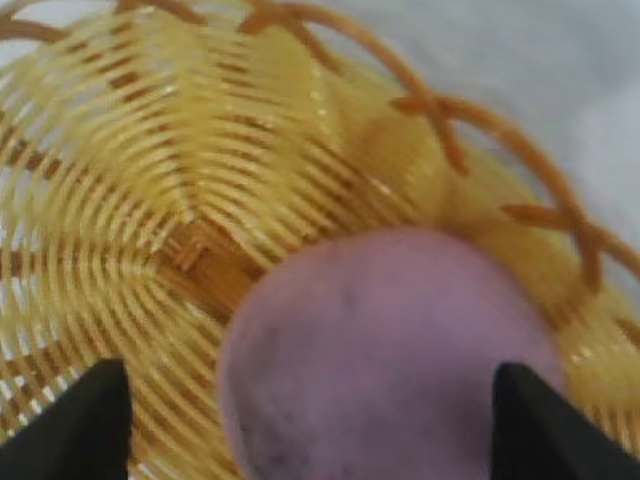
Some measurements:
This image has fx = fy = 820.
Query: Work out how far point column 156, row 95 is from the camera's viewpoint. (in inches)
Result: 6.9in
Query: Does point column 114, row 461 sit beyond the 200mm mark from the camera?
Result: no
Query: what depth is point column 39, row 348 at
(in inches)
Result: 7.1in
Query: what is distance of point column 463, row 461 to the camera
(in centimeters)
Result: 13.1cm
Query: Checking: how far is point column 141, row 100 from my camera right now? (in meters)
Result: 0.176m
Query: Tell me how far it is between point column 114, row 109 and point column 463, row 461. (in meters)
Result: 0.103m
